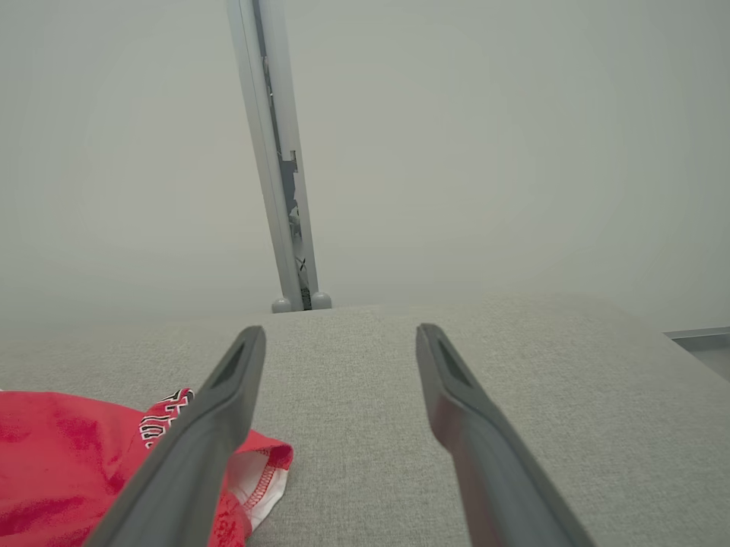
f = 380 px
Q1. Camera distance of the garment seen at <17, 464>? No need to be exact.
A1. 187mm

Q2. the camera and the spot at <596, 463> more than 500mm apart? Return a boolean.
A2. false

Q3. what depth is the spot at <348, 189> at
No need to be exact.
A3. 650mm

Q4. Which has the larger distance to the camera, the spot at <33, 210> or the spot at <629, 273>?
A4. the spot at <629, 273>

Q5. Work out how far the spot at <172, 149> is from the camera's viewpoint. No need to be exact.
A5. 590mm

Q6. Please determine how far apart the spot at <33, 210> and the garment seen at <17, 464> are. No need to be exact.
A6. 589mm

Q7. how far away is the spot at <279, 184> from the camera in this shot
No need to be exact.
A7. 639mm

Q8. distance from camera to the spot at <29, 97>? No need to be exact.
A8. 535mm

